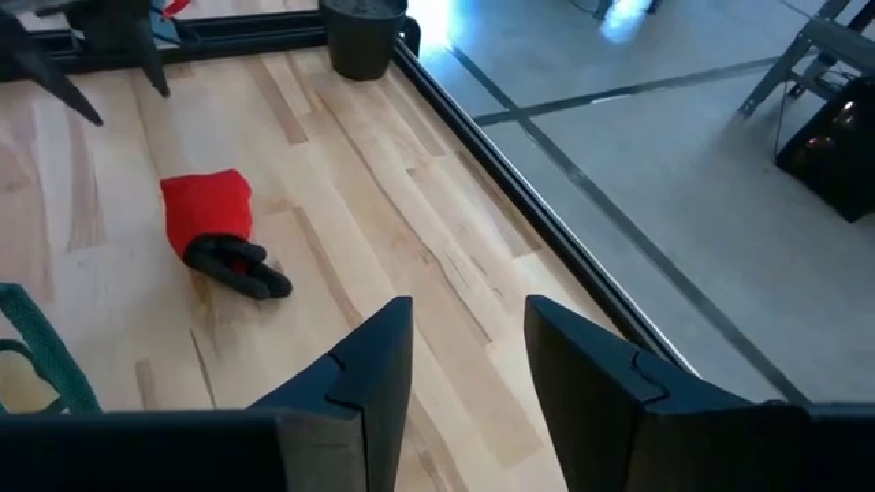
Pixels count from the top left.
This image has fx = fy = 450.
Input: In the left-right direction, how far is the bag at pixel (x=218, y=224) from the fingers?
[1] 195 mm to the left
[2] 195 mm to the right
Output: 1
